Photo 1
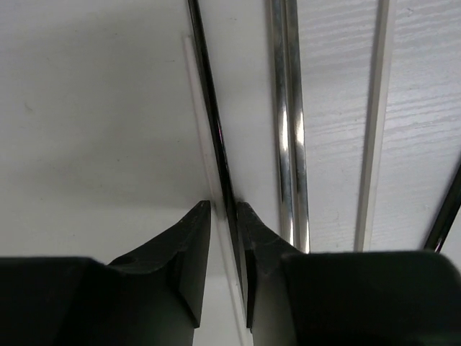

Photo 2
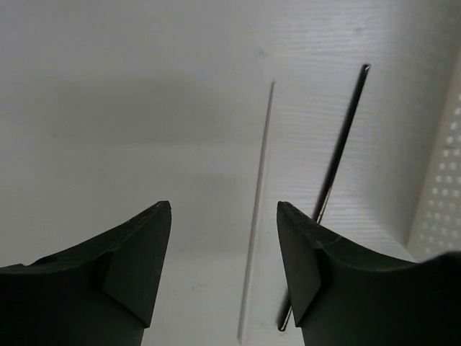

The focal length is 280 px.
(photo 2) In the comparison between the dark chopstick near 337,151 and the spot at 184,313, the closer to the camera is the dark chopstick near 337,151.
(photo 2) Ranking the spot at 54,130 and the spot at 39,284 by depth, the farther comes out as the spot at 54,130.
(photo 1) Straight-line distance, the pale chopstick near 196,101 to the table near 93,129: 2 inches.
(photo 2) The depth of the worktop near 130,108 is 8 inches.
